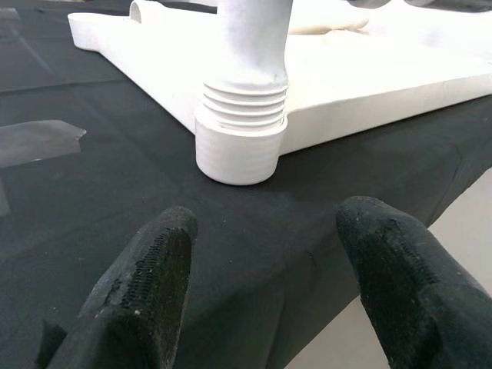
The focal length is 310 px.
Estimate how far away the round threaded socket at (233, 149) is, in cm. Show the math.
Real span ≈ 5.1 cm
Edges: (196, 148), (278, 152)
Span in the image = sqrt((278 - 196)^2 + (152 - 148)^2) = 82 px
Depth = focal length * real span / span in the image = 310 * 5.1 / 82 = 19.3 cm
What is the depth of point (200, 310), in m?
0.125
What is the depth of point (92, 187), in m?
0.186
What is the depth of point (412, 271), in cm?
6.4
